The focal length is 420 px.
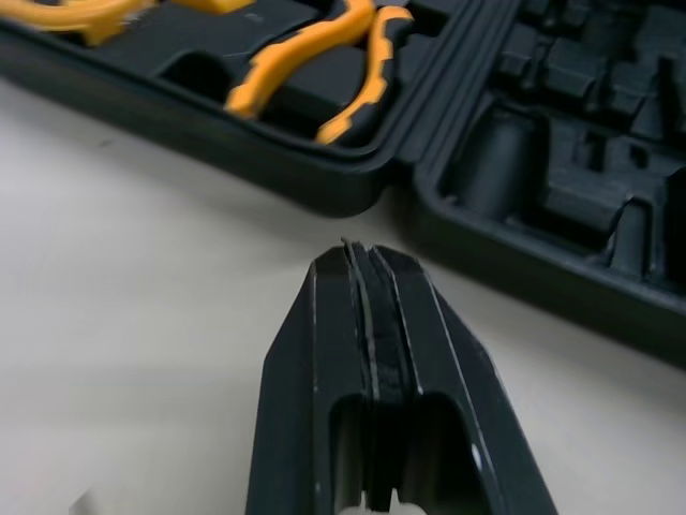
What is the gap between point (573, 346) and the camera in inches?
4.94

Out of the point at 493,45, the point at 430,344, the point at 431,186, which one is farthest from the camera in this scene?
the point at 493,45

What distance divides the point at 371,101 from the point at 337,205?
0.128 feet

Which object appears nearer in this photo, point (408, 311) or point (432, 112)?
point (408, 311)

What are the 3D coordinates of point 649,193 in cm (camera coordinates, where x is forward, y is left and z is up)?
(14.7, -10.7, 2.2)

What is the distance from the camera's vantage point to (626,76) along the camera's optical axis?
0.177 meters

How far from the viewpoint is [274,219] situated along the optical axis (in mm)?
144

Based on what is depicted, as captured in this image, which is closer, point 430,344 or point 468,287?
point 430,344

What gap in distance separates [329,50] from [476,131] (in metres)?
0.066

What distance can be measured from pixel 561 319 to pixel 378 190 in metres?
0.071

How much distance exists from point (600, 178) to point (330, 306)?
126 mm

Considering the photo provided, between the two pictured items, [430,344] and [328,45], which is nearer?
[430,344]

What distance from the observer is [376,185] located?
140 mm

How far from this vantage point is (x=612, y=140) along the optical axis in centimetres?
16.0

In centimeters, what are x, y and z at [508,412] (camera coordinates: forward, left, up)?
(5.6, -2.2, -2.1)

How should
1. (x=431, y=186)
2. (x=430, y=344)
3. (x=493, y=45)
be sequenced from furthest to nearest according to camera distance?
(x=493, y=45) > (x=431, y=186) > (x=430, y=344)

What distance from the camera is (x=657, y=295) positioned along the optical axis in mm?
113

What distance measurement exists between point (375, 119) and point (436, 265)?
0.055m

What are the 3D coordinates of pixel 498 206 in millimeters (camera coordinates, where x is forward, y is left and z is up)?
(134, -49, 16)

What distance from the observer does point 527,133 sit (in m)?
0.155

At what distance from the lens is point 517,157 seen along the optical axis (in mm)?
147

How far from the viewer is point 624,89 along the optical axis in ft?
0.569

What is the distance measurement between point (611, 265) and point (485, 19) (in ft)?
0.415
